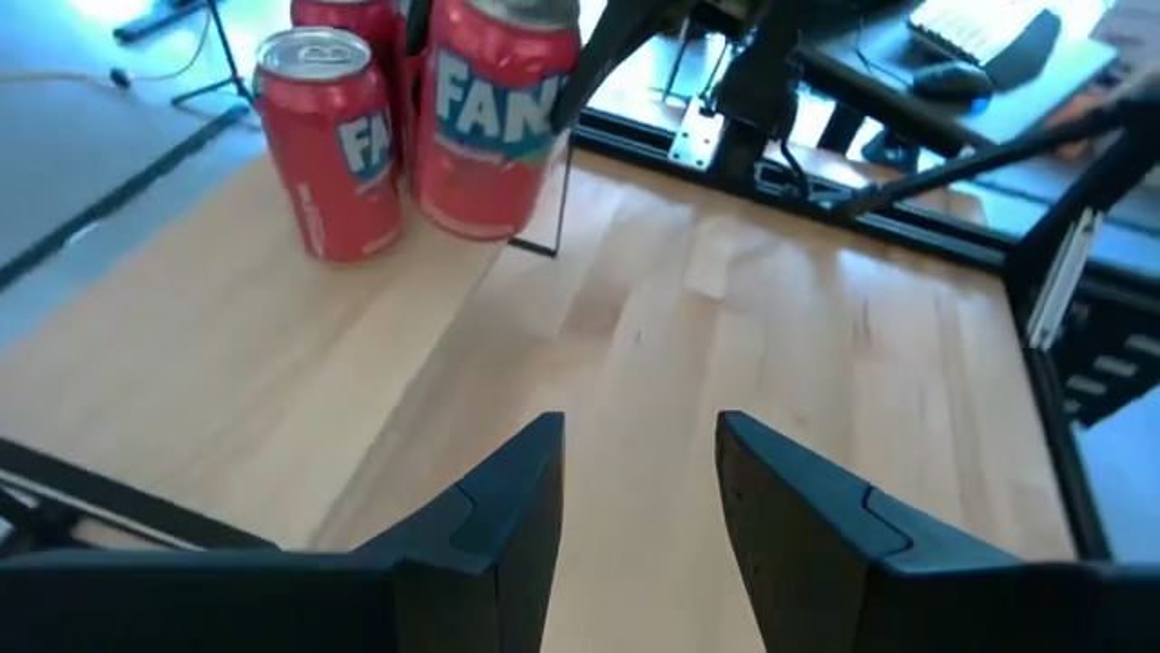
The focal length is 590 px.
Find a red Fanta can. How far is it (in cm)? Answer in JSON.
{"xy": [334, 146], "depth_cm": 30.7}
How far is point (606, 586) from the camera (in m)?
0.408
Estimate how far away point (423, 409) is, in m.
0.476
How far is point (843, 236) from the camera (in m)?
0.709
